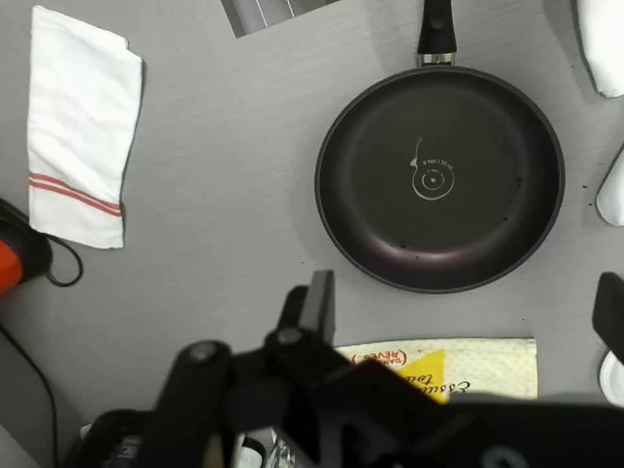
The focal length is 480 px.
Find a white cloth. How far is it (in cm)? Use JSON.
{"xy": [85, 72], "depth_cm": 63.6}
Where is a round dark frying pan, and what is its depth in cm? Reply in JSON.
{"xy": [441, 168], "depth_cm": 65.7}
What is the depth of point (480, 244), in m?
0.703
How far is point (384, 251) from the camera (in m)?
0.719
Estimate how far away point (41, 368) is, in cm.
94.1
